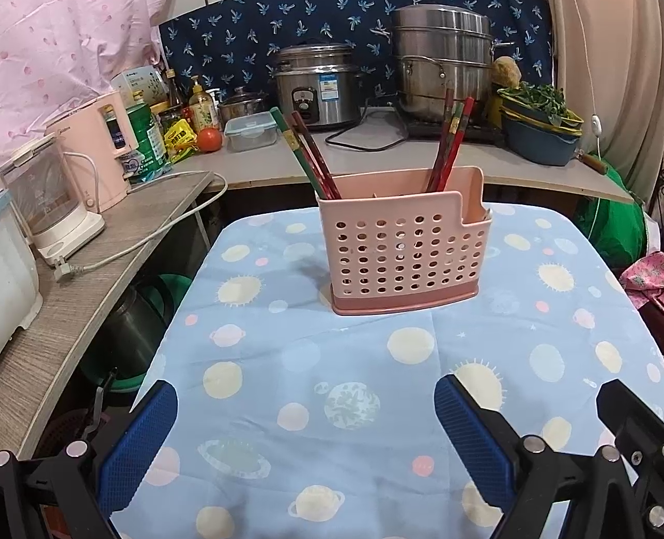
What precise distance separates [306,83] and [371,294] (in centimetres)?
66.7

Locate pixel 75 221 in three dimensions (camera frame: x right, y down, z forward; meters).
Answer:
(-0.478, -0.099, 0.451)

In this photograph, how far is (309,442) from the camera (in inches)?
9.91

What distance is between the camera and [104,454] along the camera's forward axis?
55 mm

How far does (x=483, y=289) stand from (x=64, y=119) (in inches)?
31.44

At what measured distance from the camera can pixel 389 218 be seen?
29.1 centimetres

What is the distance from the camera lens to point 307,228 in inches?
20.73

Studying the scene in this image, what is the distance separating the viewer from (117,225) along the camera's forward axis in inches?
19.11

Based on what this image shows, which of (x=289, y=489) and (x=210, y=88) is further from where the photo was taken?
(x=210, y=88)

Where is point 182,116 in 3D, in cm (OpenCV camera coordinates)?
(-46.8, -50.4, 85.8)

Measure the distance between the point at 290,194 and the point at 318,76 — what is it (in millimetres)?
351

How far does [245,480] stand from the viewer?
0.735ft

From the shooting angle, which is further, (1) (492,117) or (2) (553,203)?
(1) (492,117)

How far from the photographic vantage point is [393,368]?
0.305 metres

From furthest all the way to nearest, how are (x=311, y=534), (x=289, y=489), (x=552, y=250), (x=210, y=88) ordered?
1. (x=210, y=88)
2. (x=552, y=250)
3. (x=289, y=489)
4. (x=311, y=534)

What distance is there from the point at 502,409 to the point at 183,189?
2.045 ft

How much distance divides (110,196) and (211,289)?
0.384 meters

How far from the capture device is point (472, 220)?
1.150 feet

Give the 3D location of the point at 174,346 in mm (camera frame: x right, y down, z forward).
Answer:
(-194, 95, 350)

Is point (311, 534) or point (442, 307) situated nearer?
point (311, 534)

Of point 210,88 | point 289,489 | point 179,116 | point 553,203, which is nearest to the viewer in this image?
point 289,489

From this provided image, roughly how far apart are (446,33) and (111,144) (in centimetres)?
80.5

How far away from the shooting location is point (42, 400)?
0.205 m
